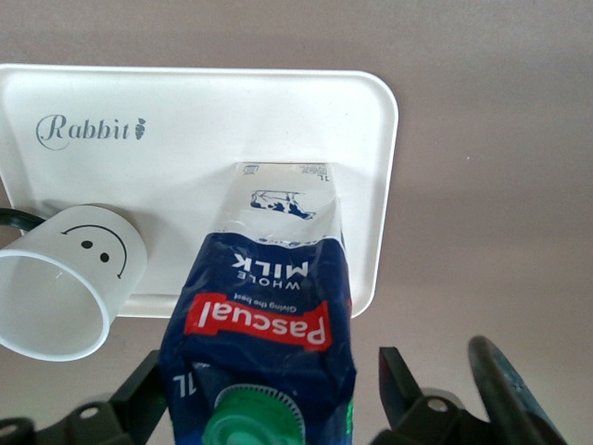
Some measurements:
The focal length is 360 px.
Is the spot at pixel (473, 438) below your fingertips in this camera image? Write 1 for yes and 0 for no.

1

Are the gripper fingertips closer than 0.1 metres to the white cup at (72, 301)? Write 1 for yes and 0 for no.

0

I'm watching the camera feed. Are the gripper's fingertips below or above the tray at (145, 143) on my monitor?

below

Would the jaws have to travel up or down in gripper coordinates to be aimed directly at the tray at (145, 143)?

up

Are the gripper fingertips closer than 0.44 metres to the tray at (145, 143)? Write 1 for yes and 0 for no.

1

